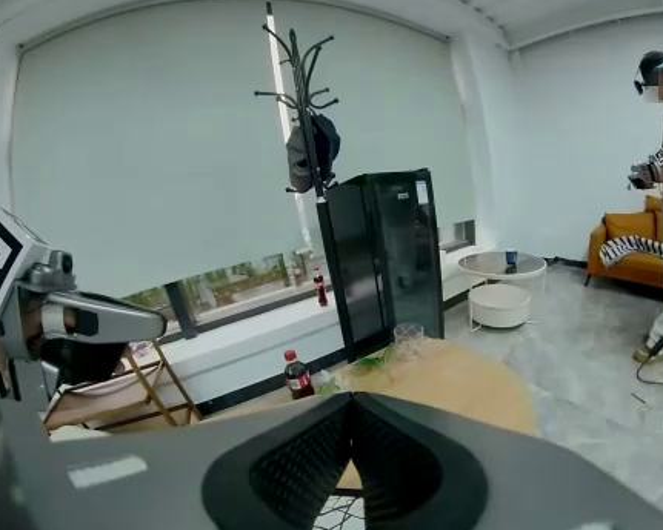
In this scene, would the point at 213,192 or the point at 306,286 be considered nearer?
the point at 213,192

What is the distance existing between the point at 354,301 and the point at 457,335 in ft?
2.660

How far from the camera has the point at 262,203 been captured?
1268 mm

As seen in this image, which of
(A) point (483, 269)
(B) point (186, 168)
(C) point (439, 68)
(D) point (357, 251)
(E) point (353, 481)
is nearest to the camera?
(E) point (353, 481)

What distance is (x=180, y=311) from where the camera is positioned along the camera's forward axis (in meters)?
1.212

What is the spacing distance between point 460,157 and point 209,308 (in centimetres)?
224.6

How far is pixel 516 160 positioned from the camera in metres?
1.772

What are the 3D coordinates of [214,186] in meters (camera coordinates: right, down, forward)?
(-0.621, -0.415, 1.158)

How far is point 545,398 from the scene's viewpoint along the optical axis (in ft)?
2.264

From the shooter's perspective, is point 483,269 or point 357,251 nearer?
point 357,251

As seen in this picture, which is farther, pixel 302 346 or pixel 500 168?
pixel 500 168

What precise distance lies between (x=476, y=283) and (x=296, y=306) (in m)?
1.508

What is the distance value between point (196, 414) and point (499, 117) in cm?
307.8

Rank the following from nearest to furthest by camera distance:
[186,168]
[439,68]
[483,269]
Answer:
[186,168]
[483,269]
[439,68]

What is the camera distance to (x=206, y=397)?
108.2cm

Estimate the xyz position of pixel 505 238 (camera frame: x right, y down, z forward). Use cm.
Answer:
(159.7, -25.9, 181.1)

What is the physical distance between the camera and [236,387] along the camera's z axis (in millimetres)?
1138

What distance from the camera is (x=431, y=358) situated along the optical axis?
617 mm

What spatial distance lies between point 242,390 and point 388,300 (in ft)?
3.110

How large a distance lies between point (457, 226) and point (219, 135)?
81.09 inches

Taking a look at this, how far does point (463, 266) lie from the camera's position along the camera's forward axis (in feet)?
4.556

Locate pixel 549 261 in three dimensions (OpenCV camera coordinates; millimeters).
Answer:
(2475, -62, 2002)

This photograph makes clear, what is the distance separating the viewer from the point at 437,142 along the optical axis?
162.9 cm
